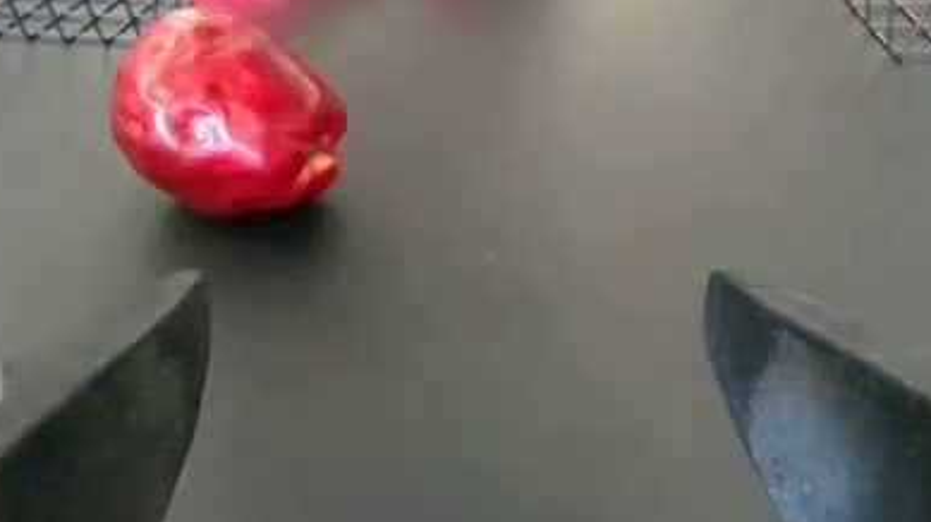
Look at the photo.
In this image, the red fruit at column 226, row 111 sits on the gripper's left.
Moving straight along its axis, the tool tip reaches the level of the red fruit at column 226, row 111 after 0.160 m.
